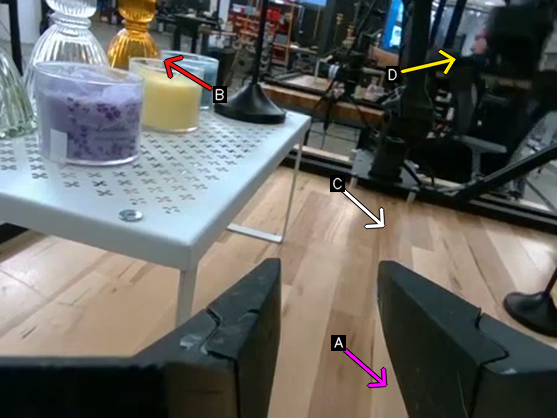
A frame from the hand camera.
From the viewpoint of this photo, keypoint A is 12.6 in away.
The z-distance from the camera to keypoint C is 24.5 in.
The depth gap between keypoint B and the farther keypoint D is 4.7 in.
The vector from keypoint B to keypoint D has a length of 13.5 in.
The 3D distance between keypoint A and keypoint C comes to 13.2 in.
